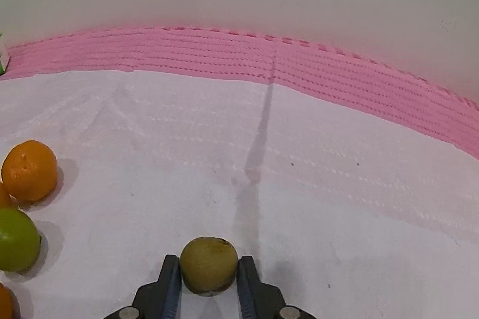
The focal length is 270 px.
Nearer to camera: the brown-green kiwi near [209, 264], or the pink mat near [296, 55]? The brown-green kiwi.
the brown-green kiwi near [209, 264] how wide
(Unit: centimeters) 2.5 centimeters.
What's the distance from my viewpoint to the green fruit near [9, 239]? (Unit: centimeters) 10.4 centimeters.
